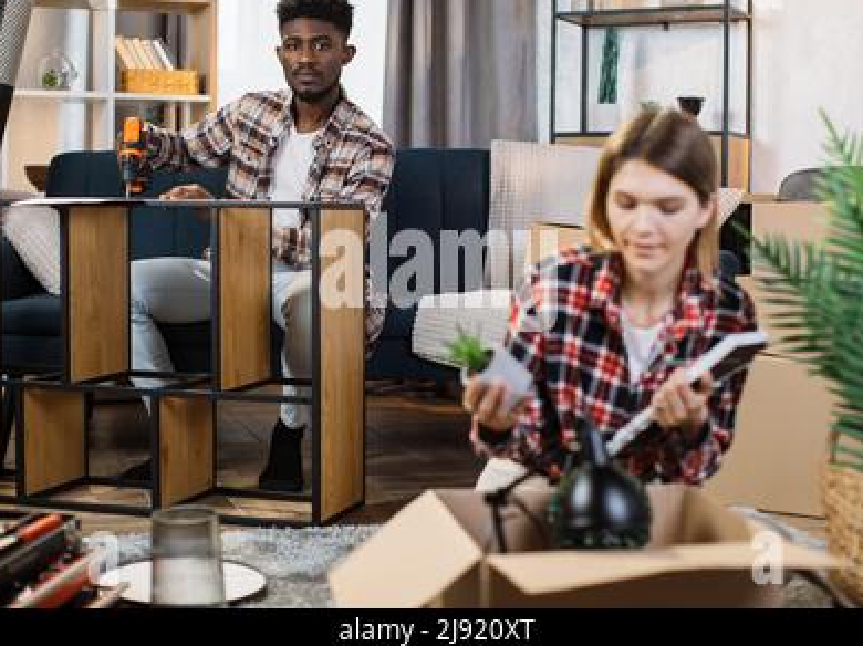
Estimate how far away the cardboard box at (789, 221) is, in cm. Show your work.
Edges: (751, 221), (828, 221)
Physical size ≈ 12.6 cm
Size in pixels = 828 - 751 = 77 px
Focal length ≈ 1380 px
Distance = focal length · physical size / size in pixels = 1380 · 12.6 / 77 = 225.8 cm
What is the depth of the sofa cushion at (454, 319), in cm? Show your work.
Edges: (412, 327), (507, 327)
Physical size ≈ 21.3 cm
Size in pixels = 507 - 412 = 95 px
Distance = focal length · physical size / size in pixels = 1380 · 21.3 / 95 = 309.4 cm
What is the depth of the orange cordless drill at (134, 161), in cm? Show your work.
Edges: (130, 116), (133, 195)
Physical size ≈ 16.5 cm
Size in pixels = √((133 - 130)² + (195 - 116)²) = 79 px
Distance = focal length · physical size / size in pixels = 1380 · 16.5 / 79 = 288.2 cm
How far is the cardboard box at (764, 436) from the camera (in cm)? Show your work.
Edges: (792, 359), (762, 510)
Physical size ≈ 28.8 cm
Size in pixels = √((792 - 762)² + (510 - 359)²) = 154 px
Distance = focal length · physical size / size in pixels = 1380 · 28.8 / 154 = 258.1 cm
